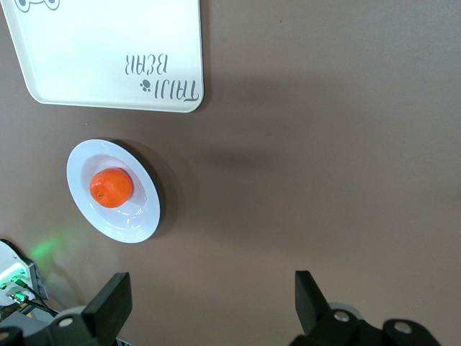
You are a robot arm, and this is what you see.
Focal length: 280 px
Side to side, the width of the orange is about 7.4 cm.
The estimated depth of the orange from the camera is 49.4 cm.
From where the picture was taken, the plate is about 52.2 cm away.
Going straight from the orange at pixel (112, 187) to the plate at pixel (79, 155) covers 9.9 cm.
